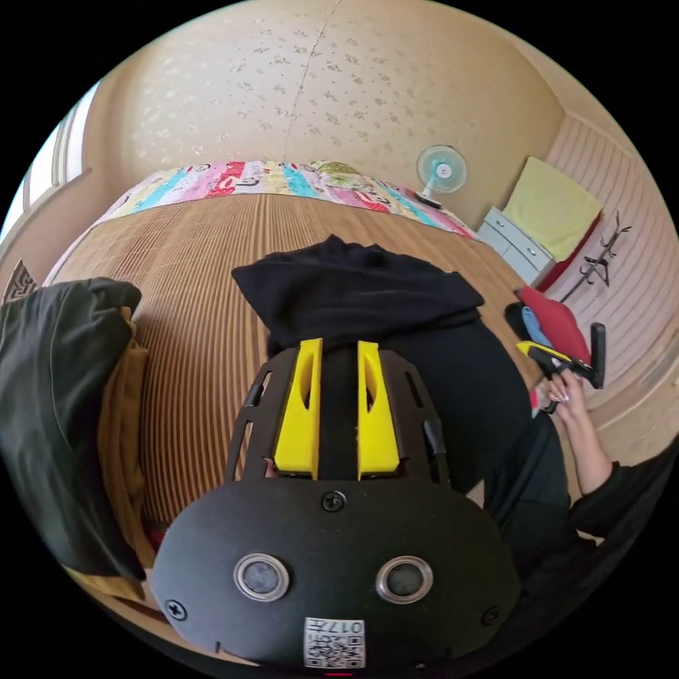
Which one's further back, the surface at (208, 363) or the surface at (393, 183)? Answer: The surface at (393, 183)
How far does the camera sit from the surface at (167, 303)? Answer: Approx. 25.0 cm
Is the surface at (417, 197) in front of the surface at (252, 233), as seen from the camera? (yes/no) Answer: No
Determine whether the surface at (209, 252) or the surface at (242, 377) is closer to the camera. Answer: The surface at (242, 377)
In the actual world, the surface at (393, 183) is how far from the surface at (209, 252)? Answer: Approx. 166.2 cm
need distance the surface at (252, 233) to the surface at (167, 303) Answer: Approx. 27.3 cm
